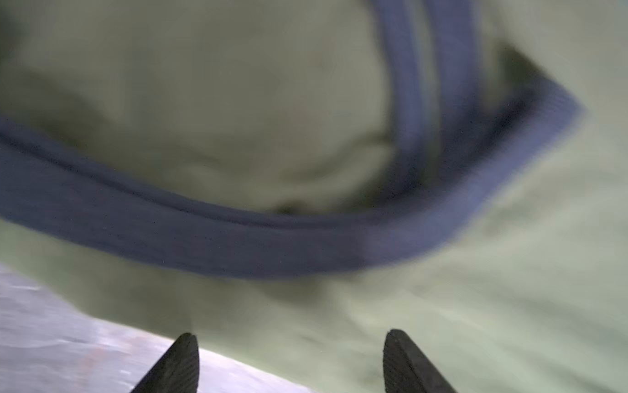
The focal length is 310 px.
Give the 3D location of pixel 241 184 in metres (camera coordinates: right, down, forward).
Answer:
(-0.027, -0.004, 0.112)

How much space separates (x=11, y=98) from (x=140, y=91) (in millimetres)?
37

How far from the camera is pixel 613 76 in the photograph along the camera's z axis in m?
0.146

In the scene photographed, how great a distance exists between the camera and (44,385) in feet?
0.351

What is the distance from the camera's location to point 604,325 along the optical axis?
166 millimetres

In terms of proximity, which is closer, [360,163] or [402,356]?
[402,356]

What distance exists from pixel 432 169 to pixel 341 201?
0.039 metres

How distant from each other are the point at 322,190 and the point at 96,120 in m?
0.082

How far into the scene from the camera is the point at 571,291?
0.156 metres

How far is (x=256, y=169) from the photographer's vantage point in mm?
113

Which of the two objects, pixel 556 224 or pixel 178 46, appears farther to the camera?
pixel 556 224

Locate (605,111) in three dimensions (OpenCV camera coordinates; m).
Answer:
(0.131, -0.036, 0.147)

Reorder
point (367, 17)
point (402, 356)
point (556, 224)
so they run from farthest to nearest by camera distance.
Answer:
point (556, 224)
point (367, 17)
point (402, 356)

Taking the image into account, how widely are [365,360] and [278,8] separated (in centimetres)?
13.6

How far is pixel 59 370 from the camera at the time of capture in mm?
107

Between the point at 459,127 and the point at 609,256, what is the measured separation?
10.4cm

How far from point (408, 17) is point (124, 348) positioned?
159 millimetres

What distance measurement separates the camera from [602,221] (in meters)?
0.155

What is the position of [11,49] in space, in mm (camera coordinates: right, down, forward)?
(-94, -43, 87)

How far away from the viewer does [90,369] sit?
110 mm

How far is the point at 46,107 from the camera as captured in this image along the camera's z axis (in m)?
0.091

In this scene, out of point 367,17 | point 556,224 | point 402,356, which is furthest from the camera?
point 556,224
